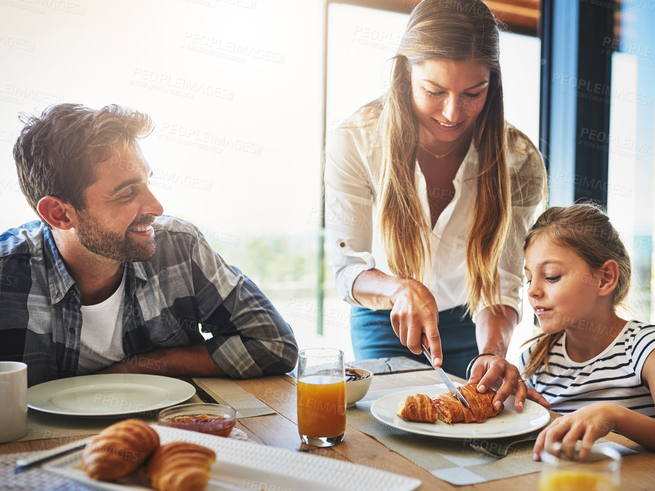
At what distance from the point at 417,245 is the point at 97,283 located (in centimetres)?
101

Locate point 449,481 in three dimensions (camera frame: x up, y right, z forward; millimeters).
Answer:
(-344, 177, 840)

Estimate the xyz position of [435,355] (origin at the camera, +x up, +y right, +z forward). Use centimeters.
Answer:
(-24, 23, 124)

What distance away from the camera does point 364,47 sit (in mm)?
3395

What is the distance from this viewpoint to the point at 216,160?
341 cm

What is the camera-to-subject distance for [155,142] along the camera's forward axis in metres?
3.13

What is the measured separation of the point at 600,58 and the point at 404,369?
7.75 ft

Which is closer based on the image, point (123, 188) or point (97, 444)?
point (97, 444)

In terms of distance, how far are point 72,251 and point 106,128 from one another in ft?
1.16

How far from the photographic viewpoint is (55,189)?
1.62 metres

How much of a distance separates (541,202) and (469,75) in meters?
0.53

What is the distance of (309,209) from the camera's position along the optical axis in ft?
12.2

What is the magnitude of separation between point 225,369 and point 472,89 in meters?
1.08

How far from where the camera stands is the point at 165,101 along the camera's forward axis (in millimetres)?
3226

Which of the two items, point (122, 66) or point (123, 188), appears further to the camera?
point (122, 66)

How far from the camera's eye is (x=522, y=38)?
342 centimetres

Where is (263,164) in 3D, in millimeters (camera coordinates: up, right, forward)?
(509, -400, 3620)

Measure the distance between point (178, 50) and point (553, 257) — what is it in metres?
2.47

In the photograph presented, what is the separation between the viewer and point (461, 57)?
169cm

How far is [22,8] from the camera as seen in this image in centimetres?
267

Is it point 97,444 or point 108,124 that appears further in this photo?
point 108,124

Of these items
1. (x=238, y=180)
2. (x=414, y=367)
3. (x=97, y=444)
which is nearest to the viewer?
(x=97, y=444)

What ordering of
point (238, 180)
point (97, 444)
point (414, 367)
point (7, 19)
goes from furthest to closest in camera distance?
point (238, 180) → point (7, 19) → point (414, 367) → point (97, 444)
